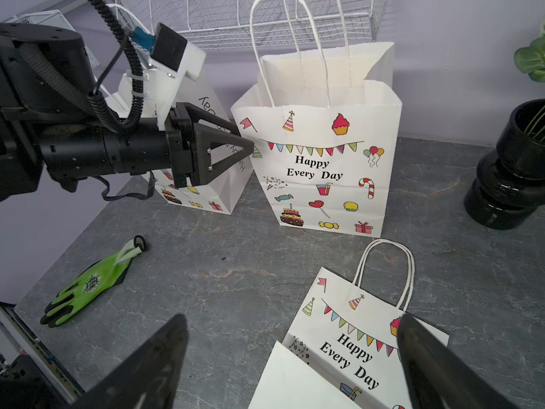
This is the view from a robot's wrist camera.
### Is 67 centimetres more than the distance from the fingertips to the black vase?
yes

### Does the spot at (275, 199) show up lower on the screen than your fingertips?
no

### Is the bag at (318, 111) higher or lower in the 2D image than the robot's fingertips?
higher

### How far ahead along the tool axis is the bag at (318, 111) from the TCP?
around 20.4 centimetres

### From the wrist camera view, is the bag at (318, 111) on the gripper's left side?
no

